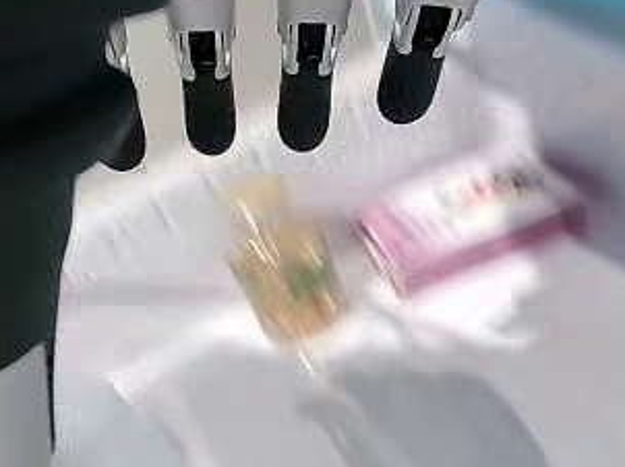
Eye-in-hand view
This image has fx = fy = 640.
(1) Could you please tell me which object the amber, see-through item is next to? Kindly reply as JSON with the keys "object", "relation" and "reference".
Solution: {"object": "amber see-through item", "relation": "next to", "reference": "pink and white box"}
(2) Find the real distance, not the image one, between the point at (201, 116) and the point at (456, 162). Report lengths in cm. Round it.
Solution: The Euclidean distance from the point at (201, 116) to the point at (456, 162) measures 25 centimeters.
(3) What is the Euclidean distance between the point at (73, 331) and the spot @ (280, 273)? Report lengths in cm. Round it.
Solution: The straight-line distance between the point at (73, 331) and the spot @ (280, 273) is 12 centimeters.
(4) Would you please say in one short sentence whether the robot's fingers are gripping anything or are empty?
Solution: The robot's fingers are empty and not gripping anything.
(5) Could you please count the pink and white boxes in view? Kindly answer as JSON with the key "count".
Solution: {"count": 1}
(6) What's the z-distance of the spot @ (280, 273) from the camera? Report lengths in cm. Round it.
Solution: The camera is separated from the spot @ (280, 273) by 34 centimeters.
